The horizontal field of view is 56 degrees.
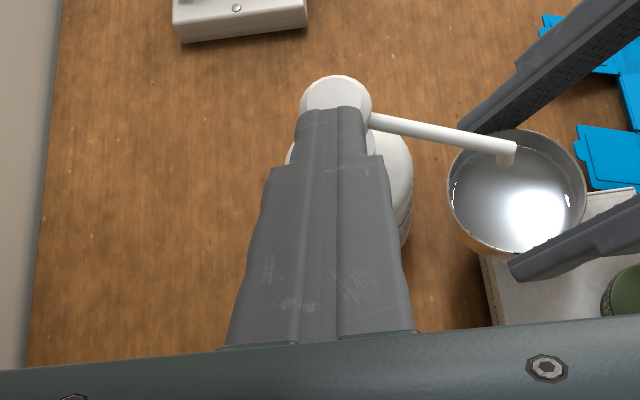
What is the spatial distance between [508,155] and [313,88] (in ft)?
0.265

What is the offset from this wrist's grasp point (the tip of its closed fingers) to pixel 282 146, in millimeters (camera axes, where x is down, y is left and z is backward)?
(-16, 30, -197)

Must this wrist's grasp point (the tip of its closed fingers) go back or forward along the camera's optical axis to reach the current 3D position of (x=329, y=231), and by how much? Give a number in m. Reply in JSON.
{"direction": "back", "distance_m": 0.079}

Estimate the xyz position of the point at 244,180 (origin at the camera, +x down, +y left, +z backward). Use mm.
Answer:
(-13, 50, -398)

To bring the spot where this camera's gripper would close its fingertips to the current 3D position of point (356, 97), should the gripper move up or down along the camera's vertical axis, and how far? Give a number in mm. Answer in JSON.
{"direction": "up", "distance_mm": 20}

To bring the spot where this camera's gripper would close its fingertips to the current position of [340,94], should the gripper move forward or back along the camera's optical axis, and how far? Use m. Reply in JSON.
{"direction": "forward", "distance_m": 0.032}

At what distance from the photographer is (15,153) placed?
0.404 m

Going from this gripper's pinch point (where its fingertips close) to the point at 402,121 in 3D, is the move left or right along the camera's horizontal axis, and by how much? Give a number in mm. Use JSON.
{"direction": "right", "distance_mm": 28}

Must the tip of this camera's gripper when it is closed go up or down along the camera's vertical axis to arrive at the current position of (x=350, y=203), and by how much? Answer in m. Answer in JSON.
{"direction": "down", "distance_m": 0.021}

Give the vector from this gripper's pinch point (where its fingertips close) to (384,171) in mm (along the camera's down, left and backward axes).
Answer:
(13, -12, 57)

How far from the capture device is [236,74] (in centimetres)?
42.9

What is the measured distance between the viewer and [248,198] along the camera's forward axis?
1.291ft

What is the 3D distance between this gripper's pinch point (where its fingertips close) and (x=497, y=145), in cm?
6.9

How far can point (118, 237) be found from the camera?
39.5 centimetres

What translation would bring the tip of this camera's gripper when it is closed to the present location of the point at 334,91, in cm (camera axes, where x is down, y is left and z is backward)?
(-2.3, -0.1, -3.3)

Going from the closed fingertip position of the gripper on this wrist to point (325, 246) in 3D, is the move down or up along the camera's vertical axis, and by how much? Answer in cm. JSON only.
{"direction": "down", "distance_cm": 3.0}

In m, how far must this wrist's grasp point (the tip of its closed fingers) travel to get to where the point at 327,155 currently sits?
0.043

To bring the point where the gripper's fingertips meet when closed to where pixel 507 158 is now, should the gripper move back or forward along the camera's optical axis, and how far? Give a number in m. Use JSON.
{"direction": "forward", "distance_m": 0.026}
